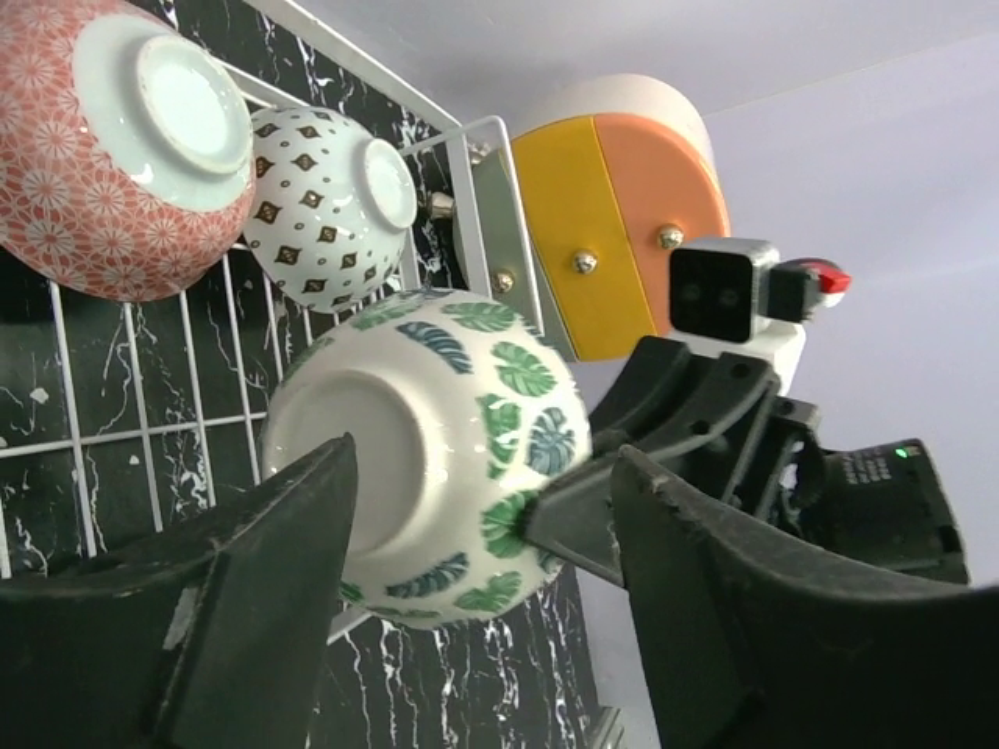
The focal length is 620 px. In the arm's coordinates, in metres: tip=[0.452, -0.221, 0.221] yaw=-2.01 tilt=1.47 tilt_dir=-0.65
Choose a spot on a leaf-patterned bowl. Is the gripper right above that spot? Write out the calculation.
Leaf-patterned bowl: pixel (462, 412)
Where the gripper would land: (6, 532)
Error right in the image ≈ 0.012 m
Error up in the image ≈ 0.019 m
Image right, in the arm's axes = (cos(yaw), sin(yaw)) = (cos(-2.01), sin(-2.01)) = (-0.425, -0.905)
Image up, in the arm's axes = (-sin(yaw), cos(yaw)) = (0.905, -0.425)
Move = error right × image right + error up × image up = 0.012 × (-0.425, -0.905) + 0.019 × (0.905, -0.425) = (0.012, -0.019) m
Goal = tip + move = (0.452, -0.221) + (0.012, -0.019) = (0.464, -0.240) m
Distance to move = √(0.012² + (-0.019)²) = 0.022 m
Lined up (within 0.02 m)? 0.022 ≥ 0.02, so no
